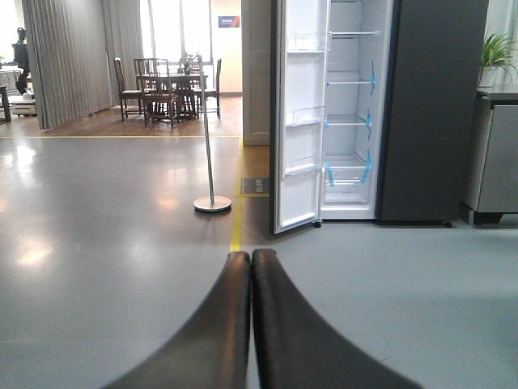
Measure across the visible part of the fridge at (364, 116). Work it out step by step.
Physical size ≈ 113.2 cm
Edges: (270, 116), (470, 116)
Size in the image = 470 − 270 = 200 px
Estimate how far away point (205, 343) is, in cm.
7.1
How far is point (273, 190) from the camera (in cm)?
216.1
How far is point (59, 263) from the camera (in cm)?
204.3
